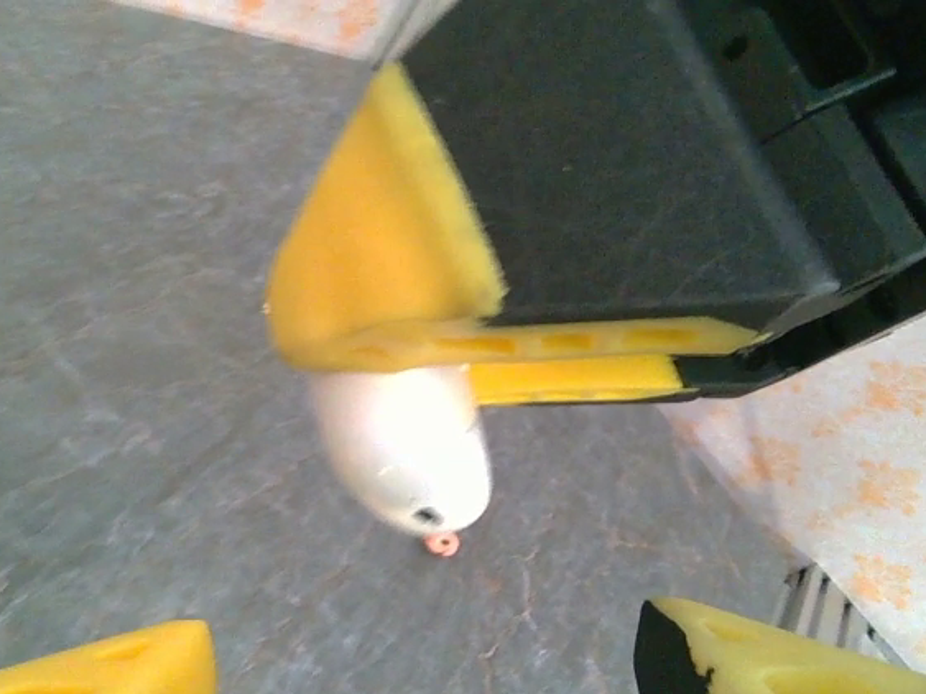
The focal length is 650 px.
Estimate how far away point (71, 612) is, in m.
0.243
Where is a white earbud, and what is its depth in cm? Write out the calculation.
Pixel: (402, 434)
Endpoints: (331, 461), (481, 436)
Size in the image = sqrt((481 - 331)^2 + (461 - 436)^2) = 152 px
True size: about 2.4 cm
Depth = focal length * true size / size in the image = 650 * 2.4 / 152 = 10.3 cm
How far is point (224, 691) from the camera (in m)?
0.257
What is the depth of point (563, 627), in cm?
38.6
